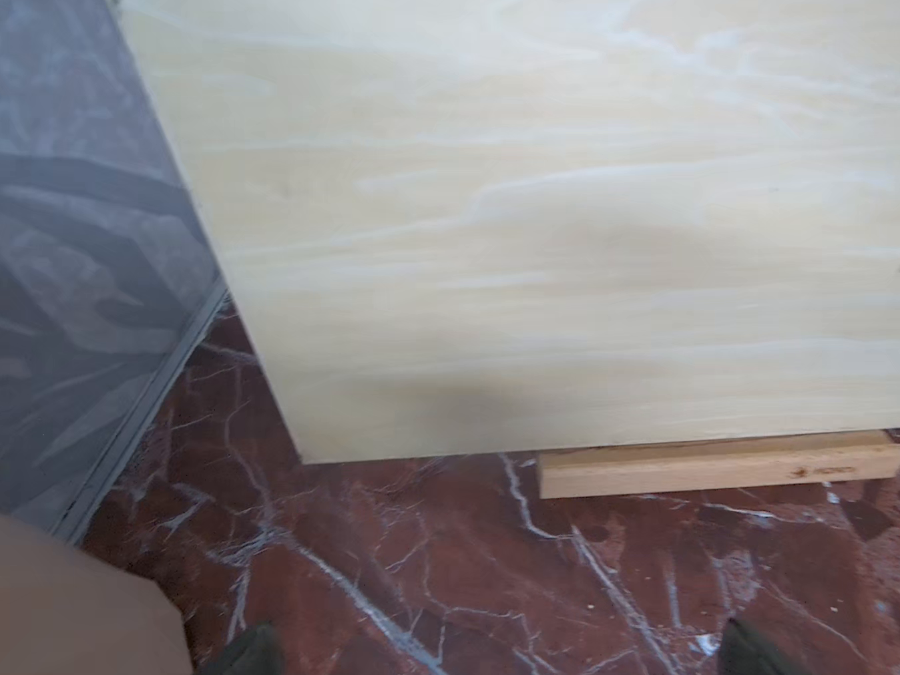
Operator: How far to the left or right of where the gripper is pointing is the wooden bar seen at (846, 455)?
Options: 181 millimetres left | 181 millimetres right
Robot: 181 millimetres right
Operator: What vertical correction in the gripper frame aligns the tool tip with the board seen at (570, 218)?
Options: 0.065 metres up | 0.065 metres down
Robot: 0.065 metres up
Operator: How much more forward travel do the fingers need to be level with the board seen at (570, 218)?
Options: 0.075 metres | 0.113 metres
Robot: 0.113 metres
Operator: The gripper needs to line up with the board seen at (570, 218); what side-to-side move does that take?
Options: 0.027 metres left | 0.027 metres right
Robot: 0.027 metres right
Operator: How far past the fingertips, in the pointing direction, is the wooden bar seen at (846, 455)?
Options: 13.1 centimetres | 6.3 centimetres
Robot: 13.1 centimetres
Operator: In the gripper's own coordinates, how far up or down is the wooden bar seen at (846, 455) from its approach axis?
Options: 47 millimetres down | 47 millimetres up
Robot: 47 millimetres down
